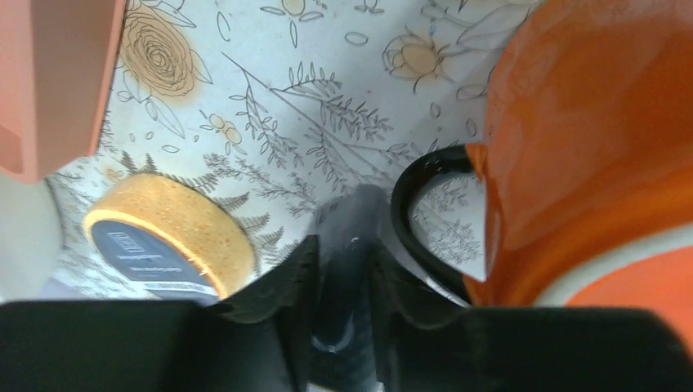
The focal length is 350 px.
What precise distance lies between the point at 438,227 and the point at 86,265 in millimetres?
404

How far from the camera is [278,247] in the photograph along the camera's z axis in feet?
0.777

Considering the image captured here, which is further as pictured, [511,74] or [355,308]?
[355,308]

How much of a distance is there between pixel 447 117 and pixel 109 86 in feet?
0.562

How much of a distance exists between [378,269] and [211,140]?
0.126m

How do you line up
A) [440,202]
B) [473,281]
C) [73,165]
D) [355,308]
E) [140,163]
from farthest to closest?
1. [73,165]
2. [140,163]
3. [440,202]
4. [355,308]
5. [473,281]

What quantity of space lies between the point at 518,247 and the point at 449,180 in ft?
0.318

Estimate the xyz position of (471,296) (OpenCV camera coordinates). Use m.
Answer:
(0.029, 0.023, 0.082)

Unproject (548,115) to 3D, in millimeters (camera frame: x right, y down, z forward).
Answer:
(39, -16, 68)

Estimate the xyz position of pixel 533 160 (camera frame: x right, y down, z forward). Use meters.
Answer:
(0.035, -0.007, 0.066)

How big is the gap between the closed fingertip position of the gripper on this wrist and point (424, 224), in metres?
0.051

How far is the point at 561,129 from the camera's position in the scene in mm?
62

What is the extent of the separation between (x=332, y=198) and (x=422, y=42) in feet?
0.302

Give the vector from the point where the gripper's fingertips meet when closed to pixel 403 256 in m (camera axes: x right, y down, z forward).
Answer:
(0.020, 0.000, -0.033)

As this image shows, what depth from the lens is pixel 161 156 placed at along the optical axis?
20.9cm

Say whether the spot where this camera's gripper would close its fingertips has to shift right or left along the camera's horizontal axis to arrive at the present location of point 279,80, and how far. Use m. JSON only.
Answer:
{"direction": "left", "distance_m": 0.026}

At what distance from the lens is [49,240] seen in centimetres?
29.9

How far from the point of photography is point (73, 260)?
15.38 inches

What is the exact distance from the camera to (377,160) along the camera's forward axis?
0.526 feet

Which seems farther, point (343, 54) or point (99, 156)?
point (99, 156)

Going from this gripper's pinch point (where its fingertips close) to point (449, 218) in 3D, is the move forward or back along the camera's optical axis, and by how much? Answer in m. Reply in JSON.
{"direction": "forward", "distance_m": 0.022}

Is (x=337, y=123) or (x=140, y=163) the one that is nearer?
(x=337, y=123)

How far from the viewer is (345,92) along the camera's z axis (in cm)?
14.2

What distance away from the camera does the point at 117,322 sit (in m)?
0.033

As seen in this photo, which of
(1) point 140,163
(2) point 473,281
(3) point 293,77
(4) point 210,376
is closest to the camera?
(4) point 210,376

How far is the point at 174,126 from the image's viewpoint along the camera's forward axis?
18.7 centimetres
